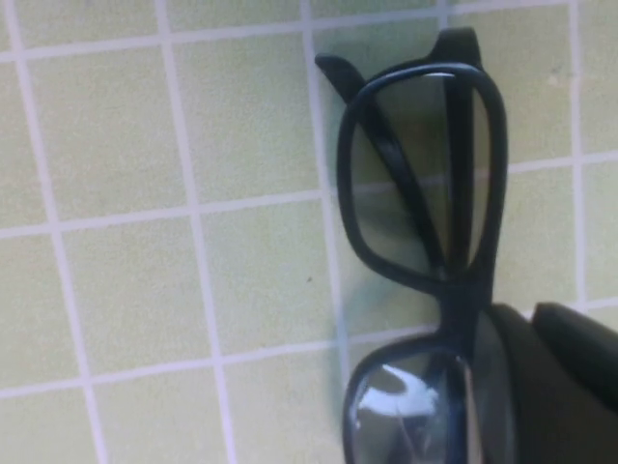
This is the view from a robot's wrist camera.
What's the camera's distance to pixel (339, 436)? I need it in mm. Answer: approximately 198 mm
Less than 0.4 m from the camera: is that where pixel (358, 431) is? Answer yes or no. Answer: yes
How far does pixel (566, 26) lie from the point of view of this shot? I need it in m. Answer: approximately 0.185 m
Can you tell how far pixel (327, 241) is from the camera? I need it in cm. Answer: approximately 18.5 cm
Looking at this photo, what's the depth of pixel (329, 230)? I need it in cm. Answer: approximately 18.5 cm
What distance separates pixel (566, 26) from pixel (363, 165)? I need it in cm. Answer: approximately 7.7 cm
